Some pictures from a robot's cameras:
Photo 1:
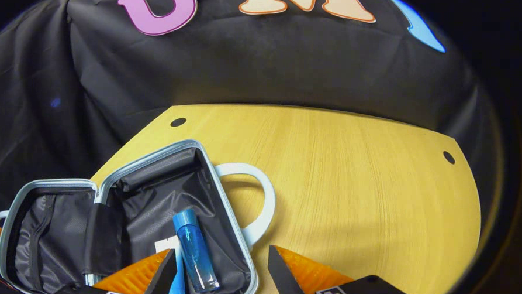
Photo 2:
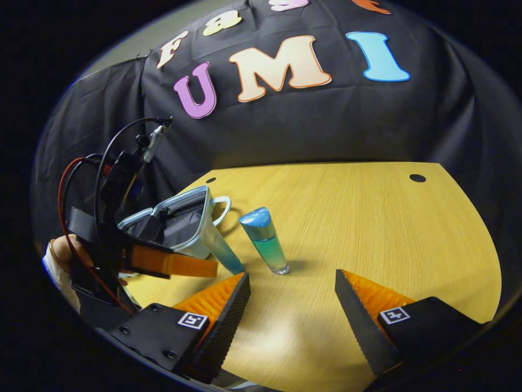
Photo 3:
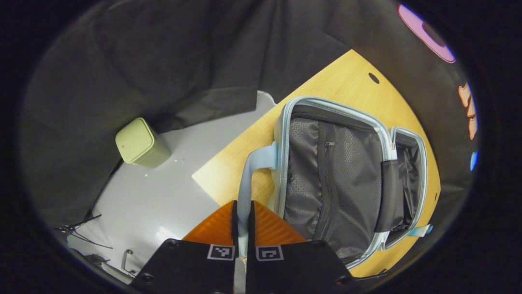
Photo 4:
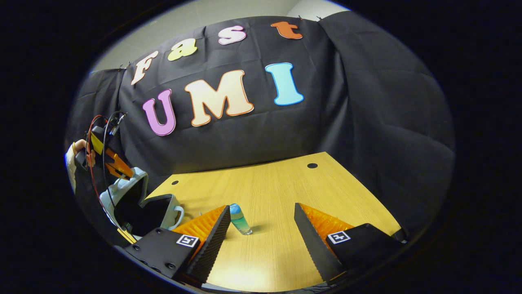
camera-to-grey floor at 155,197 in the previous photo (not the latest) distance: 0.643 m.
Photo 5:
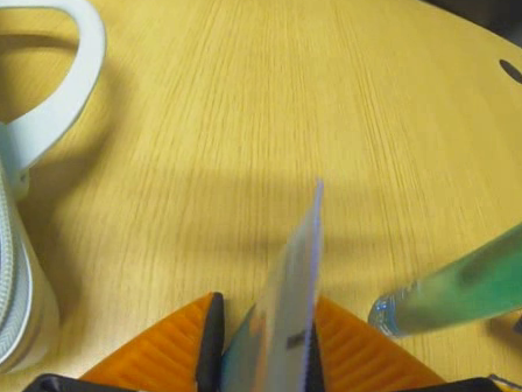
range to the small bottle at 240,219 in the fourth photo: 0.277 m.
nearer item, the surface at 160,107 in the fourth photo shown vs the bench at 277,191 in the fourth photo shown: The bench at 277,191 in the fourth photo shown.
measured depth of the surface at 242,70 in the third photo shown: 0.702 m.
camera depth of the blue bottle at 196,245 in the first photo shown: 0.196 m.
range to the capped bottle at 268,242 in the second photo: 0.222 m.
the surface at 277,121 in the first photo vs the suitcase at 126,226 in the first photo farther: The surface at 277,121 in the first photo.
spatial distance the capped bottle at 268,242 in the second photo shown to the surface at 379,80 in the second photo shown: 0.674 m.
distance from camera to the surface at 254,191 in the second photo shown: 0.600 m.
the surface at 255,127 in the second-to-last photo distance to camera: 0.718 m.
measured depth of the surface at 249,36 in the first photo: 0.448 m.
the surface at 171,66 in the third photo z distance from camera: 0.386 m.
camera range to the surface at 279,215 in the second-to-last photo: 0.378 m.
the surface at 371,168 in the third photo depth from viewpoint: 0.221 m.
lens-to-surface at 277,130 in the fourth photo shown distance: 0.729 m.
